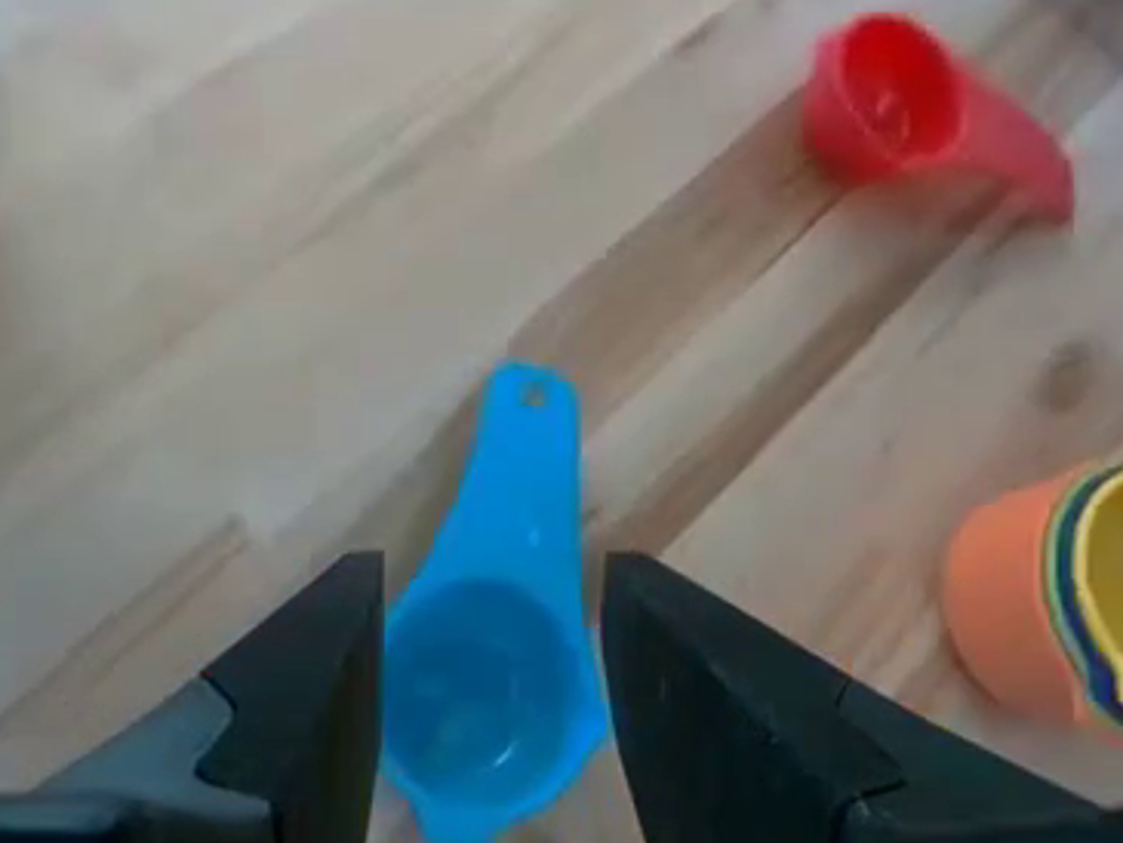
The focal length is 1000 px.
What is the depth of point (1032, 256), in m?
0.393
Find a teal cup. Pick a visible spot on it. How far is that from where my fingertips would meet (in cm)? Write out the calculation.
Where the fingertips would meet: pixel (508, 601), depth: about 11.0 cm
Teal cup: pixel (484, 681), depth: about 29.5 cm
Ahead = object depth - fingertip depth = 29.5 - 11.0 = 18.5 cm
Right of the fingertips: about 1.0 cm
Down from the fingertips: about 5.6 cm
Total distance = sqrt(ahead^2 + right^2 + down^2) = sqrt(18.5^2 + 1.0^2 + 5.6^2) = 19.4 cm
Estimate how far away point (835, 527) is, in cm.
34.5
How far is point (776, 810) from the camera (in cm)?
6.7
